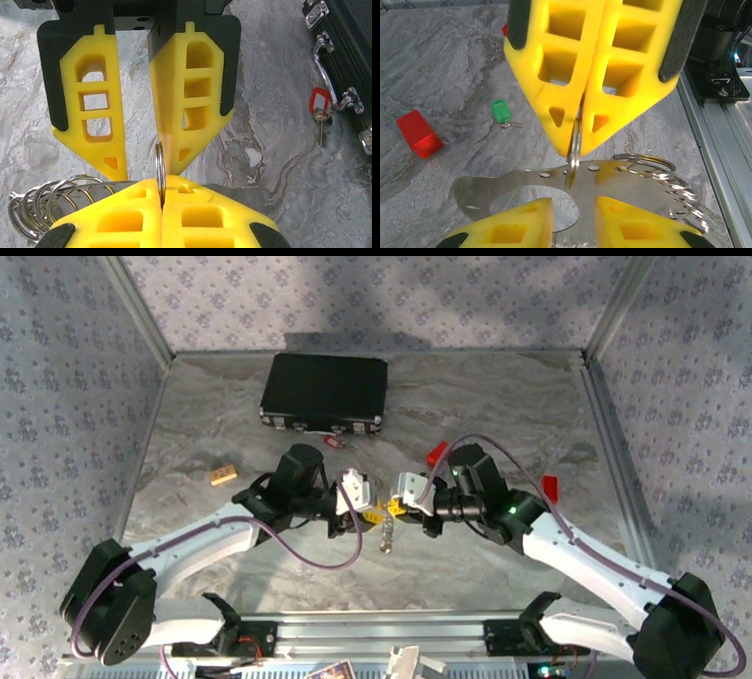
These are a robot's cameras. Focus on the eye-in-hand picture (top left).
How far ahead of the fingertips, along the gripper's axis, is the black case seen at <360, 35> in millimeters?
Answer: 279
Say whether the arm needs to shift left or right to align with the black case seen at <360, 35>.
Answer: right
